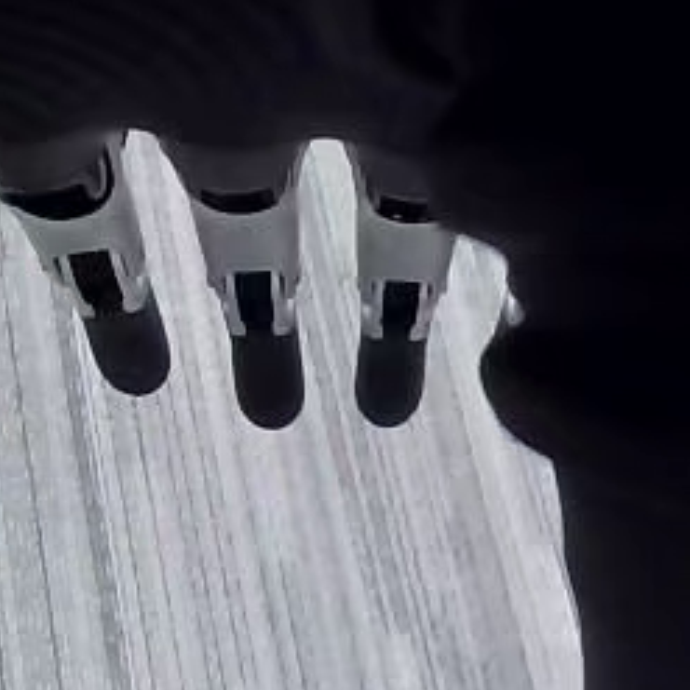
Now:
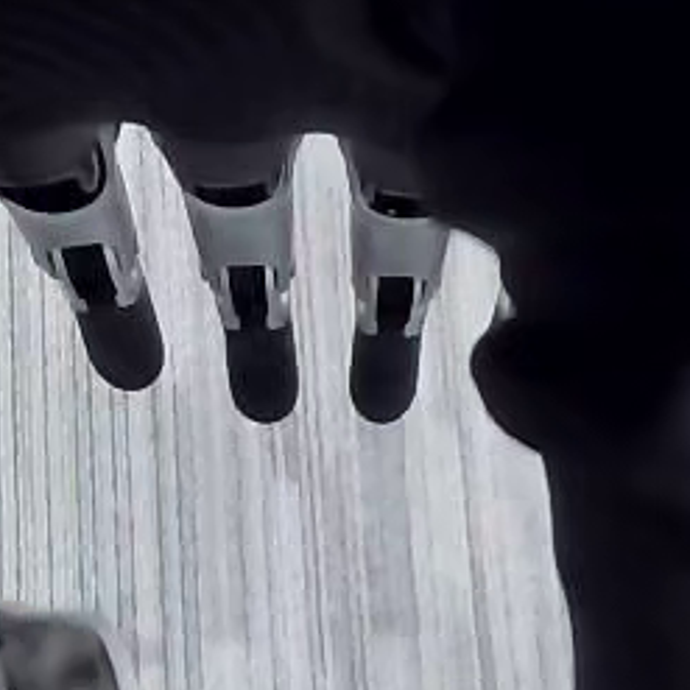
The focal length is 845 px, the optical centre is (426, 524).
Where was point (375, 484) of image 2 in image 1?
[484, 629]
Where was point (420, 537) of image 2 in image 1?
[535, 672]
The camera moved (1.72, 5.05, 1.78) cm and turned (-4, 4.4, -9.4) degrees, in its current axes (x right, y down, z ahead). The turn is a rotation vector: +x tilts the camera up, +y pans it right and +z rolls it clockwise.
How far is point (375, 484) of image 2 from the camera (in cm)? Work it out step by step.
Same point in image 1: (484, 629)
Lens distortion: small
Without the rotation = (484, 629) rotated by (4, -4.4, 9.4) degrees = (406, 572)
Parallax in y = 572 - 484 = 88 px
Pixels from centre = 572 - 524 = 48 px
Depth = (focal length * move down - pixels from centre * move ahead) / parallax = (845 * 5.05 - 48 * 1.78) / 88 = (4267.25 - 85.44) / 88 = 4181.81 / 88 = 47.5 cm
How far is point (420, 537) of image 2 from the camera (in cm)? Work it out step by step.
Same point in image 1: (535, 672)
Lens distortion: small
Without the rotation = (535, 672) rotated by (4, -4.4, 9.4) degrees = (449, 622)
Parallax in y = 622 - 537 = 85 px
Pixels from centre = 622 - 524 = 98 px
Depth = (focal length * move down - pixels from centre * move ahead) / parallax = (845 * 5.05 - 98 * 1.78) / 85 = (4267.25 - 174.44) / 85 = 4092.81 / 85 = 48.2 cm
